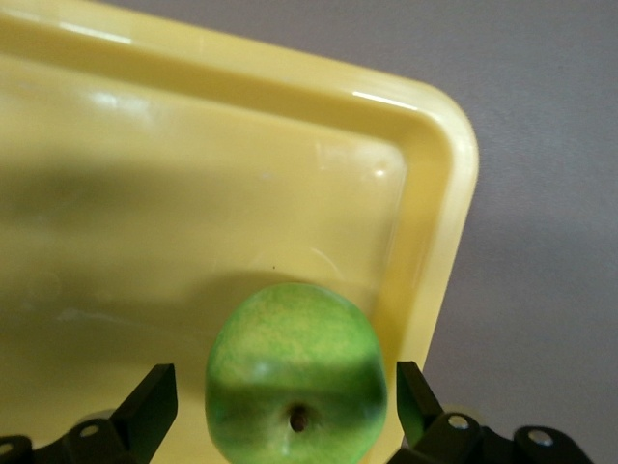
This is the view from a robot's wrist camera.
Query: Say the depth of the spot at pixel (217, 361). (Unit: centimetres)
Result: 14.6cm
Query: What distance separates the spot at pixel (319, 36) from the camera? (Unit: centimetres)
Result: 18.1cm
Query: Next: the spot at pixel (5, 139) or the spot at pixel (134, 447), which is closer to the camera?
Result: the spot at pixel (134, 447)
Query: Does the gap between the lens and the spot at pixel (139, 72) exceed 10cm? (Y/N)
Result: Y
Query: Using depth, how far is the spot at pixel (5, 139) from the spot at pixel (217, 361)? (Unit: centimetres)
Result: 14.8cm
